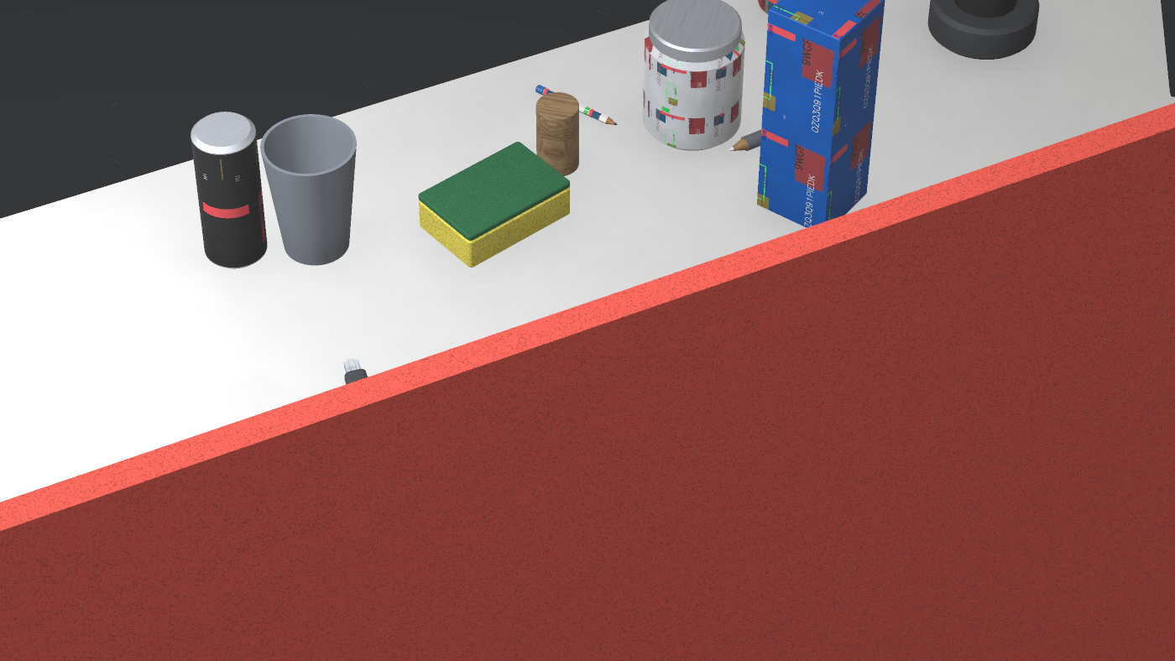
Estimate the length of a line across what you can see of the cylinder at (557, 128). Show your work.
Physical size ≈ 6.8 cm
Edge pixels: (557, 92), (557, 170)
Size in pixels = 170 − 92 = 78 px
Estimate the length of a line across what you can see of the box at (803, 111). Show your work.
Physical size ≈ 9.4 cm
Edge pixels: (763, 109), (873, 115)
Size in pixels = √((873 − 763)² + (115 − 109)²) = 110 px
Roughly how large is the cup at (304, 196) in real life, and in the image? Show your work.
Physical size ≈ 12.5 cm
Edge pixels: (300, 262), (310, 114)
Size in pixels = √((310 − 300)² + (262 − 114)²) = 148 px
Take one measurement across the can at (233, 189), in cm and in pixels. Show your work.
Physical size ≈ 5.2 cm
Edge pixels: (197, 193), (261, 186)
Size in pixels = √((261 − 197)² + (193 − 186)²) = 64 px
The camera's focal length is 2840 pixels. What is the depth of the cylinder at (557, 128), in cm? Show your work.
Distance = focal length × physical size ÷ size in pixels = 2840 × 6.8 ÷ 78 = 247.6 cm
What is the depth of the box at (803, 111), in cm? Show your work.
Distance = focal length × physical size ÷ size in pixels = 2840 × 9.4 ÷ 110 = 242.7 cm
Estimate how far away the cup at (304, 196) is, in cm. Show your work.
Distance = focal length × physical size ÷ size in pixels = 2840 × 12.5 ÷ 148 = 239.9 cm
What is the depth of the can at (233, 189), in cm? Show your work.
Distance = focal length × physical size ÷ size in pixels = 2840 × 5.2 ÷ 64 = 230.8 cm
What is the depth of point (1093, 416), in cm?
190.8
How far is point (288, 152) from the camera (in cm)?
238.0
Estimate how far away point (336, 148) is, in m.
2.38
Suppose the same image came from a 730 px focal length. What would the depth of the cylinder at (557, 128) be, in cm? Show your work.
Distance = focal length × physical size ÷ size in pixels = 730 × 6.8 ÷ 78 = 63.6 cm
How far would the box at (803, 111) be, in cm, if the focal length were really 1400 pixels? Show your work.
Distance = focal length × physical size ÷ size in pixels = 1400 × 9.4 ÷ 110 = 119.6 cm
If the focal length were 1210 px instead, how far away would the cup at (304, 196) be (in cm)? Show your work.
Distance = focal length × physical size ÷ size in pixels = 1210 × 12.5 ÷ 148 = 102.2 cm
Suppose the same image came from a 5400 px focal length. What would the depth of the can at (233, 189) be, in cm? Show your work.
Distance = focal length × physical size ÷ size in pixels = 5400 × 5.2 ÷ 64 = 438.8 cm
